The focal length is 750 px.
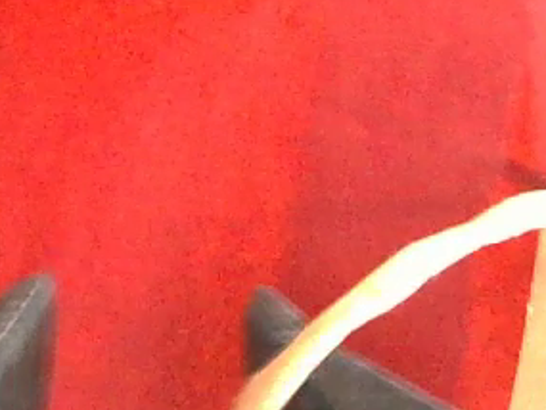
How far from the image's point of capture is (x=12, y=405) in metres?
0.09

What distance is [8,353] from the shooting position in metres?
0.10

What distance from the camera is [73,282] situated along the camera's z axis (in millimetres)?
206

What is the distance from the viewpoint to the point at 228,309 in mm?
185
